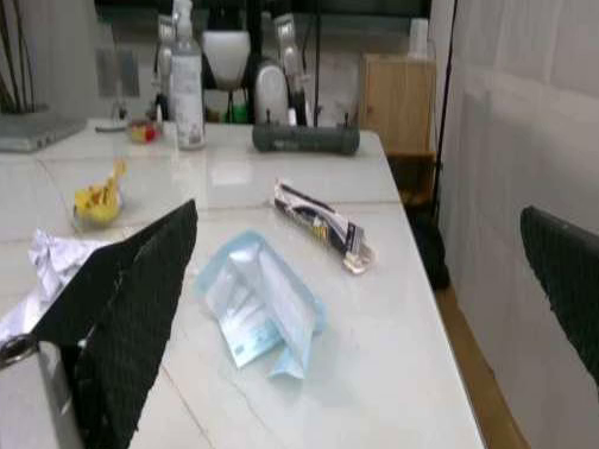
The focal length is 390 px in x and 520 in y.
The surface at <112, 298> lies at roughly 8.1 centimetres from the camera.
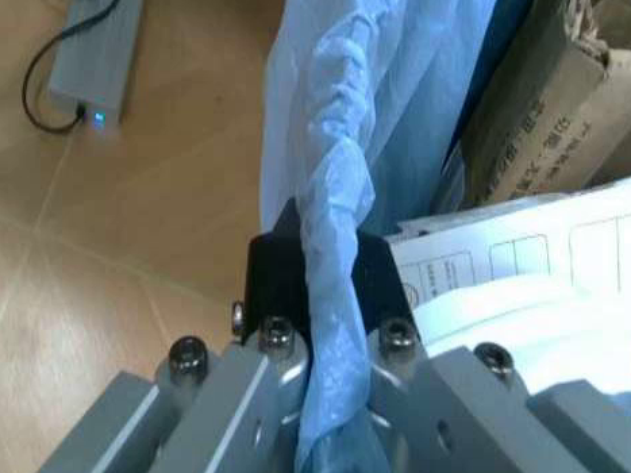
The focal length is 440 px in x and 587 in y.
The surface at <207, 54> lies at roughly 97.9 centimetres from the camera.
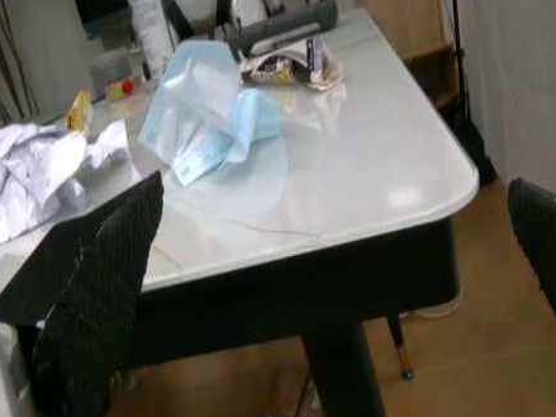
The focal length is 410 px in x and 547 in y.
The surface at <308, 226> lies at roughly 20.7 centimetres from the camera.
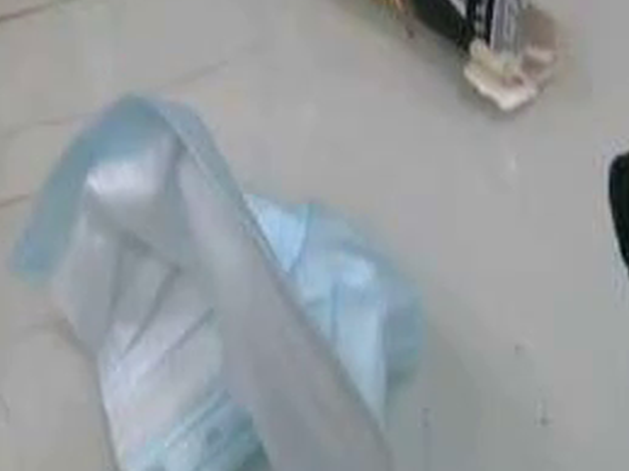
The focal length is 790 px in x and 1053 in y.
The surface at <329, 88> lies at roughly 30.2 centimetres from the camera.
